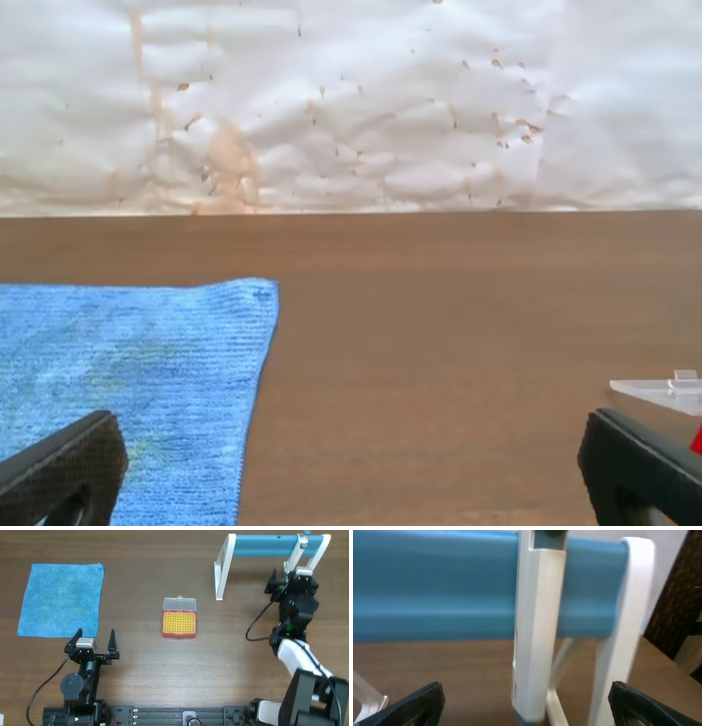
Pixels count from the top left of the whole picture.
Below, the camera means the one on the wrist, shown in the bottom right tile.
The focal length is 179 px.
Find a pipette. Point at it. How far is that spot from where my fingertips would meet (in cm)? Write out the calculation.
Where the fingertips would meet: at (526, 684), depth ≈ 9.9 cm
Pipette: at (535, 612), depth ≈ 12.5 cm
Ahead = object depth - fingertip depth = 12.5 - 9.9 = 2.6 cm
Right of the fingertips ≈ 0.6 cm
Down from the fingertips ≈ -4.3 cm
Distance = sqrt(ahead^2 + right^2 + down^2) = sqrt(2.6^2 + 0.6^2 + (-4.3)^2) = 5.1 cm
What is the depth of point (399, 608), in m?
0.12
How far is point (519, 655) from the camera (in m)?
0.14
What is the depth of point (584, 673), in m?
0.41
